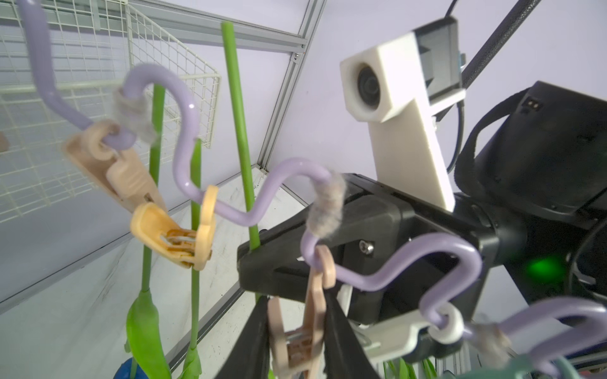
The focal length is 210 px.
Input: Is 0.29 inches more than the distance from the fingertips to the beige peg @ (289, 347)?
1: No
2: Yes
Output: 1
